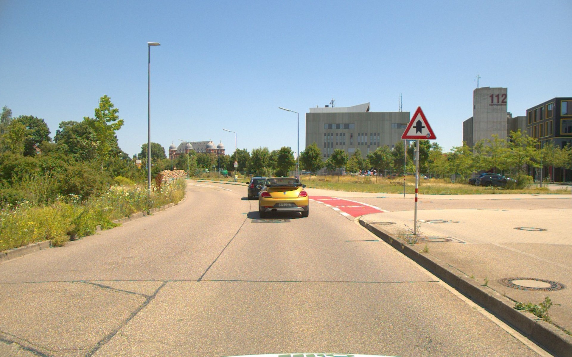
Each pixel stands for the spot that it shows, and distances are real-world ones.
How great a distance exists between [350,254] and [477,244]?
253 centimetres

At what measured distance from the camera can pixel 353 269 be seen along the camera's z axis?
7718mm

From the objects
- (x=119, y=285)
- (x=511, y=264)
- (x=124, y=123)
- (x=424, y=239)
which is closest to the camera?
(x=119, y=285)

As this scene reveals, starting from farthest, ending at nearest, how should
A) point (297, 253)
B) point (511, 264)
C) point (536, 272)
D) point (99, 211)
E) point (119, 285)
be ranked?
point (99, 211), point (297, 253), point (511, 264), point (536, 272), point (119, 285)

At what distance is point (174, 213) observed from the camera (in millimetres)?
19779

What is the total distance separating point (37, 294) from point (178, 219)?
10.7 m

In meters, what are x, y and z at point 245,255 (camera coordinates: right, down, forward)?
(-0.86, 1.43, 9.04)

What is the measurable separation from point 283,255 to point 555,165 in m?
79.7

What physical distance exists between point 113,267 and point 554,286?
6.49 metres

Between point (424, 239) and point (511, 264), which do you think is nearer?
point (511, 264)

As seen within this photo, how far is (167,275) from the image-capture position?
723 cm

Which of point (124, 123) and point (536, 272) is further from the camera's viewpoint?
point (124, 123)

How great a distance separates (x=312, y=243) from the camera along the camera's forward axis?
10670mm

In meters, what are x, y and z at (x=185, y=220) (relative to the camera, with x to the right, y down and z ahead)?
(-3.61, 1.46, 16.48)

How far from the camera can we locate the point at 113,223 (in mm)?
14795

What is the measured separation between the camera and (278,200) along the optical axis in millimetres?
16372

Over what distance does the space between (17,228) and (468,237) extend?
31.1 ft

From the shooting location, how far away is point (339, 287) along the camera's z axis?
6547mm

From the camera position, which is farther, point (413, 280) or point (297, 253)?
point (297, 253)

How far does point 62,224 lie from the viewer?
11.4 metres

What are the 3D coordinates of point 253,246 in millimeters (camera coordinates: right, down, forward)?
(-797, 1452, 10351)

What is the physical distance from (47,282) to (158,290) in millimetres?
1743

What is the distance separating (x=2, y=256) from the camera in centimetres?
879
